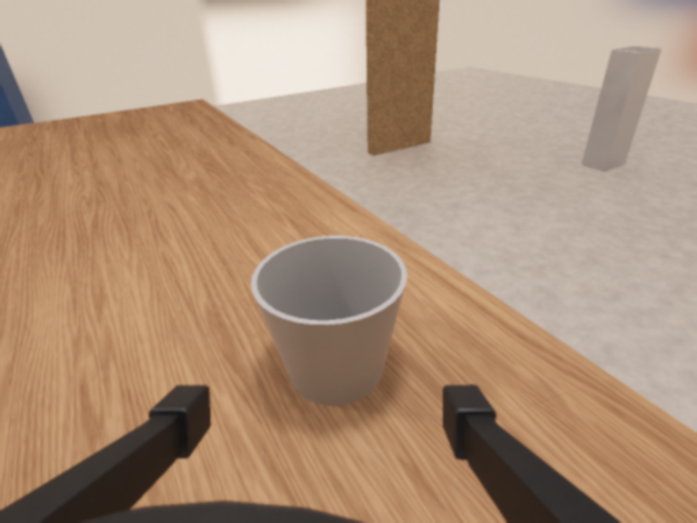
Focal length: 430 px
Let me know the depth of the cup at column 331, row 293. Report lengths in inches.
12.0 in.
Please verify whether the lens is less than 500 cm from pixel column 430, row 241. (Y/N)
Y.
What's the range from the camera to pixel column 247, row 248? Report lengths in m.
0.437 m.
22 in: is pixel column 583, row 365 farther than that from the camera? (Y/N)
N.
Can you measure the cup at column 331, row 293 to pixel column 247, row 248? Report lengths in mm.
165 mm.
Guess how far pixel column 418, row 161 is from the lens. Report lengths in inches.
110.4 in.
